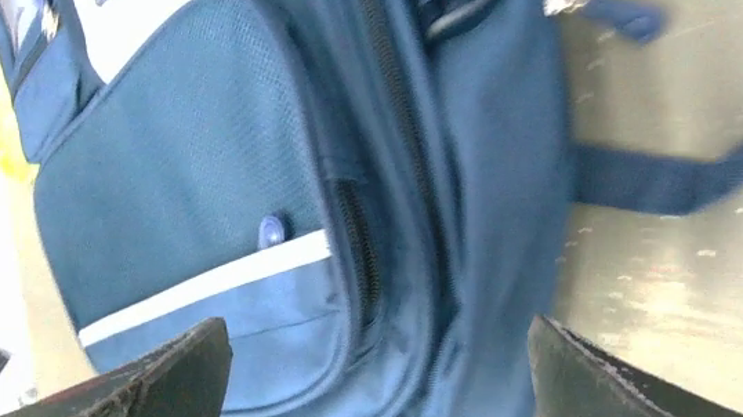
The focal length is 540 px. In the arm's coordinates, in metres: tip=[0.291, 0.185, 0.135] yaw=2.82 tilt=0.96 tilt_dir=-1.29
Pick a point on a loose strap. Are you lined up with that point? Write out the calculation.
Loose strap: pixel (699, 173)
Spot straight below the gripper: (472, 298)
Offset right in the image ≈ 0.059 m
Offset up in the image ≈ 0.045 m
Image right, in the arm's axes = (cos(yaw), sin(yaw)) = (cos(2.82), sin(2.82)) = (-0.949, 0.316)
Image up, in the arm's axes = (-sin(yaw), cos(yaw)) = (-0.316, -0.949)
Move = offset right × image right + offset up × image up = 0.059 × (-0.949, 0.316) + 0.045 × (-0.316, -0.949) = (-0.070, -0.024) m
Goal = tip + move = (0.291, 0.185) + (-0.070, -0.024) = (0.221, 0.161) m
Distance to move = √((-0.070)² + (-0.024)²) = 0.074 m
Lined up (within 0.02 m)? 0.074 ≥ 0.02, so no
